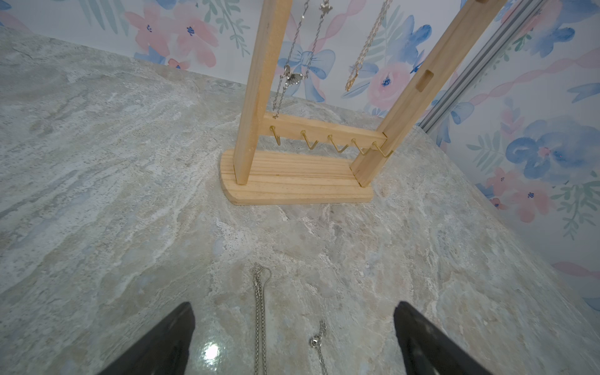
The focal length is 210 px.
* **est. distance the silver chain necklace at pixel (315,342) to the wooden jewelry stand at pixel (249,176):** 18.3cm
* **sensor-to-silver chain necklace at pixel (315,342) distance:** 19.7cm
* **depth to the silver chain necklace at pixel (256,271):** 21.8cm
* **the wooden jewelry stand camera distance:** 26.6cm
